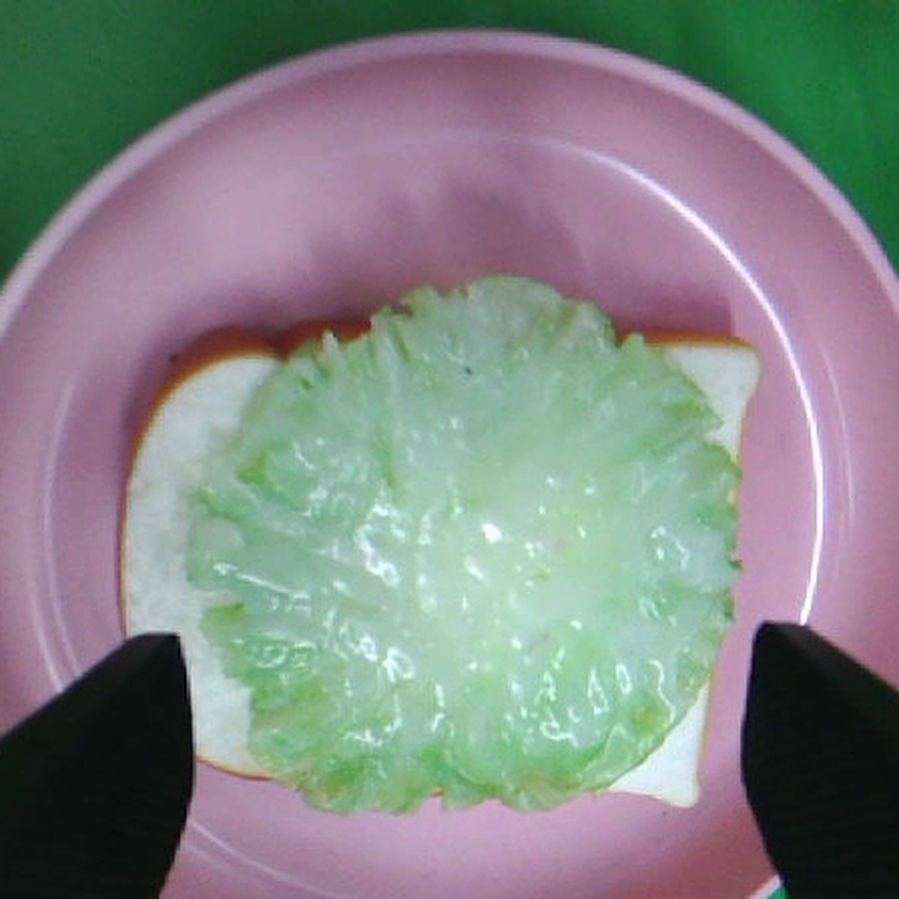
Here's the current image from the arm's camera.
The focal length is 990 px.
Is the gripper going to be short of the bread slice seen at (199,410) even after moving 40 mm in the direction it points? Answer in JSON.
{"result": true}
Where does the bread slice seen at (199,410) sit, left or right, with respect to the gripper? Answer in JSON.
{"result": "left"}
